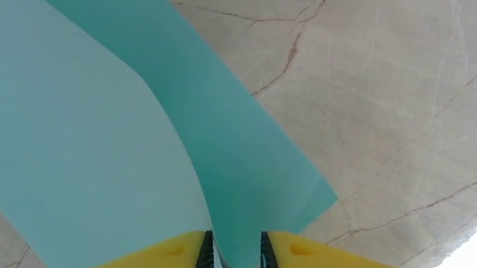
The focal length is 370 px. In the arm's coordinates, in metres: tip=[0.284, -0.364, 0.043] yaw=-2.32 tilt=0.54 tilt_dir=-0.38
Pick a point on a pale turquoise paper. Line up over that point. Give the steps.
Pale turquoise paper: at (260, 185)
Spot straight below the gripper: (252, 226)
Error right in the image ≈ 0.003 m
Error up in the image ≈ 0.013 m
Image right, in the arm's axes = (cos(yaw), sin(yaw)) = (cos(-2.32), sin(-2.32)) = (-0.681, -0.732)
Image up, in the arm's axes = (-sin(yaw), cos(yaw)) = (0.732, -0.681)
Move = error right · image right + error up · image up = 0.003 · (-0.681, -0.732) + 0.013 · (0.732, -0.681) = (0.007, -0.011) m
New position = tip + move = (0.284, -0.364) + (0.007, -0.011) = (0.291, -0.375) m
Distance to move = √(0.007² + (-0.011)²) = 0.013 m
Lined up before moving (within 0.02 m)? 0.013 < 0.02, so yes
